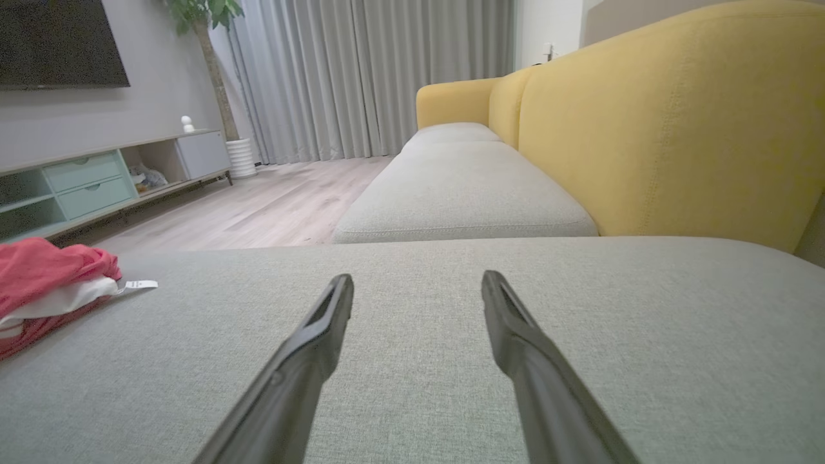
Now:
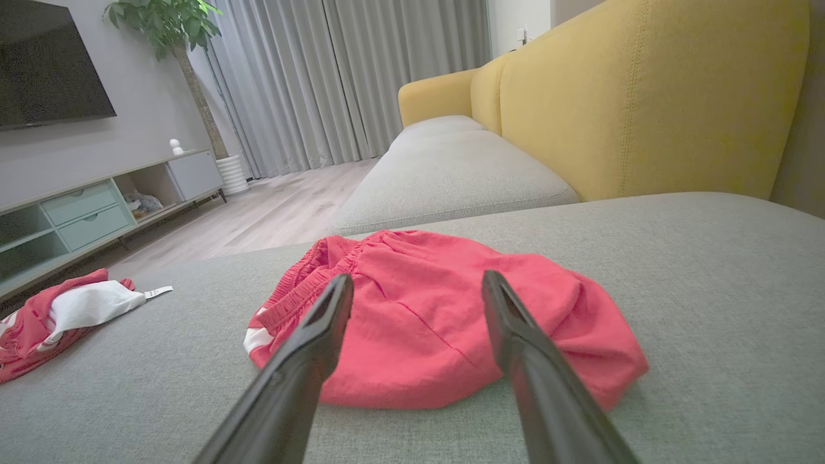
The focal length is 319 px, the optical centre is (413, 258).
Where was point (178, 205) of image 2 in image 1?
[183, 183]
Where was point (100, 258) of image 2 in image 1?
[98, 228]
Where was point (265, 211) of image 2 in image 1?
[270, 199]
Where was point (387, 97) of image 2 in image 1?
[405, 96]
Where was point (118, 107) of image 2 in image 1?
[132, 78]
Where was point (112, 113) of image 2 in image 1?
[126, 84]
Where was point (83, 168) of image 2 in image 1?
[90, 136]
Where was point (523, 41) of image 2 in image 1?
[549, 56]
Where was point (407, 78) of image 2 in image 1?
[427, 80]
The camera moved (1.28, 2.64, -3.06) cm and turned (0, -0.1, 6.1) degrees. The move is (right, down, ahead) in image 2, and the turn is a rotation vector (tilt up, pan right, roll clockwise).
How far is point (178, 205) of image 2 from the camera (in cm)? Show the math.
In image 1: (183, 183)
Lens distortion: small
With the camera's turn undone = (183, 183) rotated by (0, 0.1, -6.1) degrees = (177, 208)
Disparity in y = 208 - 205 = 3 px, too small to triangulate
Depth ~ 242.3 cm
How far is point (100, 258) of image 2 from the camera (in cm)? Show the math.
In image 1: (98, 228)
Lens distortion: too large to triangulate
Depth ~ 210.8 cm
